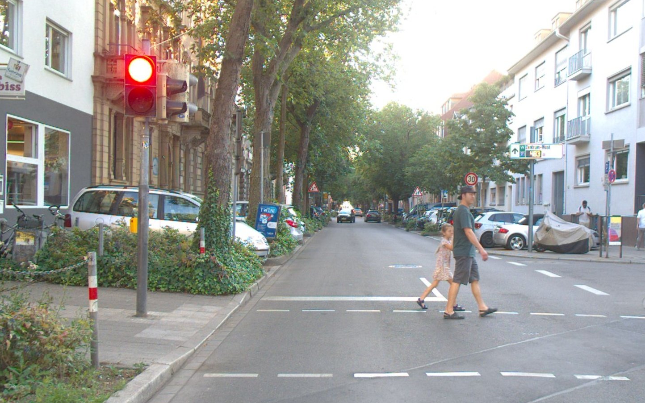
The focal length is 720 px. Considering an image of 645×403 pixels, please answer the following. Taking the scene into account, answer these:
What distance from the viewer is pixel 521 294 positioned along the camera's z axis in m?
12.6

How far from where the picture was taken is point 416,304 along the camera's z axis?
1120cm

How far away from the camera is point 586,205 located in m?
29.2

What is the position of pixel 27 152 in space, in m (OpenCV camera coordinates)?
(-7.91, -1.24, 19.84)

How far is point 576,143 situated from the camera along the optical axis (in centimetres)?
3563

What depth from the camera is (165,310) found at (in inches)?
395

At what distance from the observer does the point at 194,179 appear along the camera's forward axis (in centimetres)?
3986

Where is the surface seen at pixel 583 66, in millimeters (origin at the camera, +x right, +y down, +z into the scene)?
(13026, -6438, 35522)

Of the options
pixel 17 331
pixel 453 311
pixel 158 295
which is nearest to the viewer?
pixel 17 331

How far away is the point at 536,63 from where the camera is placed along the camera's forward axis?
4436 centimetres

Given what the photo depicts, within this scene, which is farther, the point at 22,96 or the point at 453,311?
the point at 22,96

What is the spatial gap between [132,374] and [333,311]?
4509 millimetres

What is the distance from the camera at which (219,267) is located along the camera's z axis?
1191 cm

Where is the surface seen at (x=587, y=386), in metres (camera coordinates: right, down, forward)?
(2.29, 1.53, 6.11)

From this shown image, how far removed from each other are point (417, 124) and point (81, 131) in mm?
45503

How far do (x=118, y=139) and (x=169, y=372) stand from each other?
70.3 ft

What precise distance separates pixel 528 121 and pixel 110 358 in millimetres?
42169

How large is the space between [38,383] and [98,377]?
2.42 ft

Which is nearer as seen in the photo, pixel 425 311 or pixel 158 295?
pixel 425 311

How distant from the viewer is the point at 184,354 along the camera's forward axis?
7.28 m

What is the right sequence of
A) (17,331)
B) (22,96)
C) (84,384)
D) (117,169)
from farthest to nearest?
1. (117,169)
2. (22,96)
3. (84,384)
4. (17,331)

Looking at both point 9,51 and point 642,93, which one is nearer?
point 9,51

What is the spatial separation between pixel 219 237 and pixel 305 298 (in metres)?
2.07
